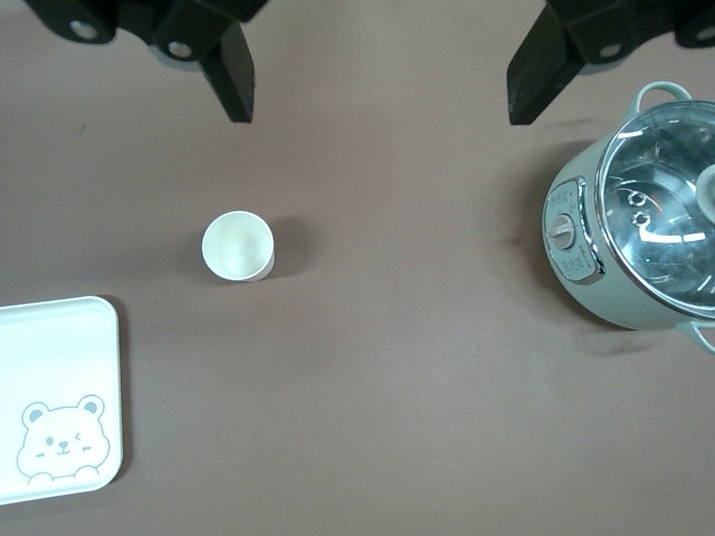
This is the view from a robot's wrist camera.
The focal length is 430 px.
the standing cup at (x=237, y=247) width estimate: 7.8 cm
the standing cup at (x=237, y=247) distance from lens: 50.2 cm
